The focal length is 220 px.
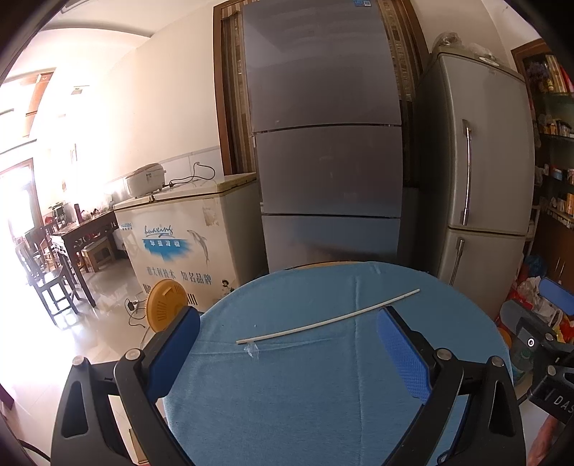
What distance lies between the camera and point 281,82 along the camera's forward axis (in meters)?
0.653

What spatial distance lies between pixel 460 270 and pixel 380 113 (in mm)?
716

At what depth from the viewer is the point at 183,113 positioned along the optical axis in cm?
150.3

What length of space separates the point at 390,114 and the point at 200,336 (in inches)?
35.85

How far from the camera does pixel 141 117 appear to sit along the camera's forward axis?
1613mm

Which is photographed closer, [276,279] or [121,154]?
[276,279]

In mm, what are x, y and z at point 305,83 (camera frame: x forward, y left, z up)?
(633, -66, 584)

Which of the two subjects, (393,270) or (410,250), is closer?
(393,270)

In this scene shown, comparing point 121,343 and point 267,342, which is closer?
point 267,342

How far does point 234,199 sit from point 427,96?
47.26 inches

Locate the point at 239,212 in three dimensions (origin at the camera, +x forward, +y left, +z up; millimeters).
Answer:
(1163, 253, 183)

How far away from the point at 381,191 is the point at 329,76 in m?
0.463

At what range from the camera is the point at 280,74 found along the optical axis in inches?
25.07

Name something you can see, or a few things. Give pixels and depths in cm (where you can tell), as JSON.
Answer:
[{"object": "white chest freezer", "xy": [178, 233], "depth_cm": 117.6}, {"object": "yellow fan", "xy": [167, 304], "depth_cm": 105.9}, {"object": "long thin white straw", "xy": [328, 321], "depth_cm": 54.0}, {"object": "small clear wrapper scrap", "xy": [251, 349]}, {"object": "blue cloth", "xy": [304, 393], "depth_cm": 35.9}]

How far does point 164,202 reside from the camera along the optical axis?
1114 mm

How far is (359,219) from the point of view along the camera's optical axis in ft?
2.627

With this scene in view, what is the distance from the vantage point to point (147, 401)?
47 millimetres

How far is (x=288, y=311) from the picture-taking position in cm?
59.9
